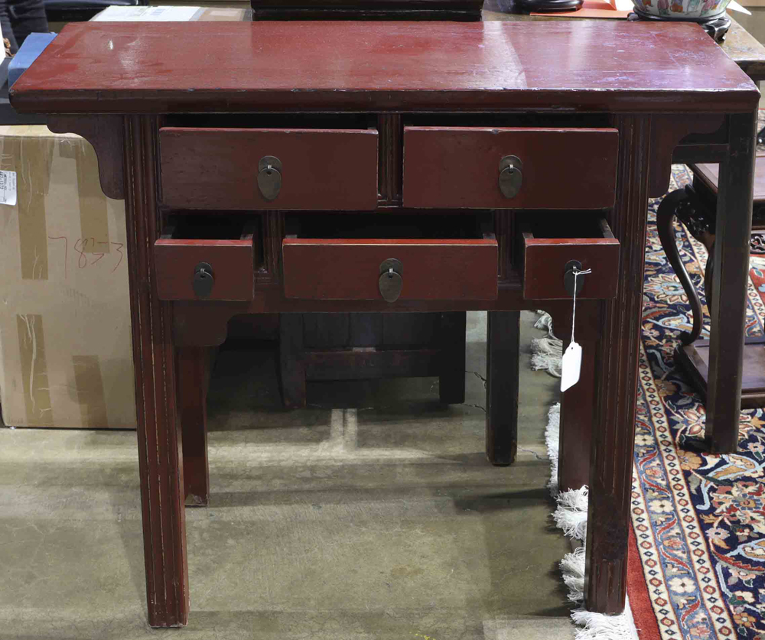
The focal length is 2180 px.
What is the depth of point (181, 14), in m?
3.69
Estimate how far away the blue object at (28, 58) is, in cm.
347.7
